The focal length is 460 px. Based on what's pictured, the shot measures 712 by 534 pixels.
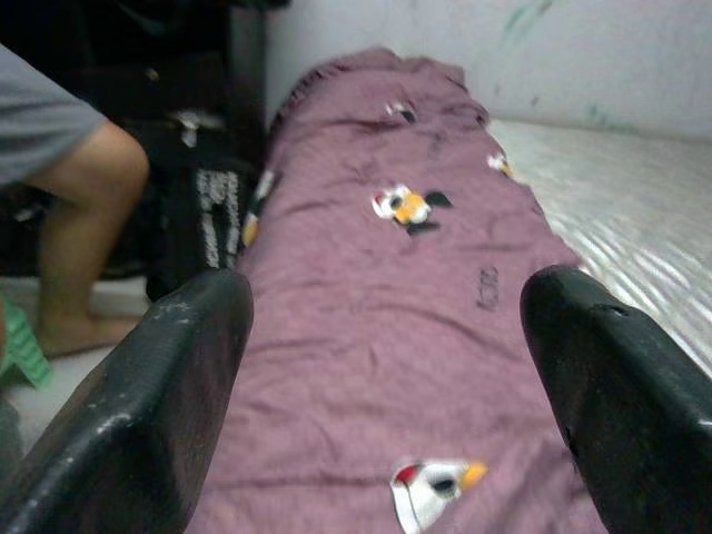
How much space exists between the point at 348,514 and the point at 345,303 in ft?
0.766

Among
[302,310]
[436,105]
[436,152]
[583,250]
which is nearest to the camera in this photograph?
[302,310]

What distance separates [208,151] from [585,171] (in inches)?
33.60

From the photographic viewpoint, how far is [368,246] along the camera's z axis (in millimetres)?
613

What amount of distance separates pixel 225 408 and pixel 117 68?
40.50 inches

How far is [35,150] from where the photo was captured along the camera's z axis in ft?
1.980

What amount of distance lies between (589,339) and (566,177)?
3.320 feet

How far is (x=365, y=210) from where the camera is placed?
69.4 cm

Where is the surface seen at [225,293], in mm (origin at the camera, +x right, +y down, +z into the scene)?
(-26, 5, 87)

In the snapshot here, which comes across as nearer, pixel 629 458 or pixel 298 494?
pixel 629 458

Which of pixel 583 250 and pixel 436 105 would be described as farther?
pixel 436 105

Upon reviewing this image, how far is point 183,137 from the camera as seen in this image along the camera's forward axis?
98.3 centimetres

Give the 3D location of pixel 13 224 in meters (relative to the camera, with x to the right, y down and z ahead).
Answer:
(-0.776, -0.097, 1.007)

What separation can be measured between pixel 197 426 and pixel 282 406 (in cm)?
32.3

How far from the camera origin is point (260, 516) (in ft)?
0.990

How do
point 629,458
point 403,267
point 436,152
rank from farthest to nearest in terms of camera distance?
point 436,152 → point 403,267 → point 629,458

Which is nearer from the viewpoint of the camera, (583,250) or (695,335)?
(695,335)

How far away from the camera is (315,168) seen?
79.8 centimetres

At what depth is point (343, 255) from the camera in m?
0.587

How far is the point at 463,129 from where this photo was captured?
104.7 cm

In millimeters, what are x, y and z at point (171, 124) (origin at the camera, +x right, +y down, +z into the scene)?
(-404, -309, 966)

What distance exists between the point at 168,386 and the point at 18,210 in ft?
3.907

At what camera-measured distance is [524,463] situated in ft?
0.916
